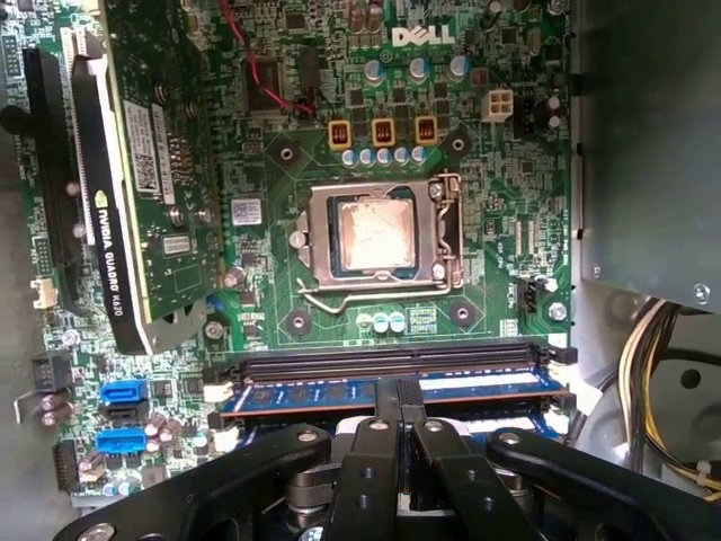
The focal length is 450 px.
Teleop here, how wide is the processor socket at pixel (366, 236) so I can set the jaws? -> 5.1 cm
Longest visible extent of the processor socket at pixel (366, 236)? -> 7.3 cm
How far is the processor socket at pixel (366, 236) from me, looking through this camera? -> 19.5 cm
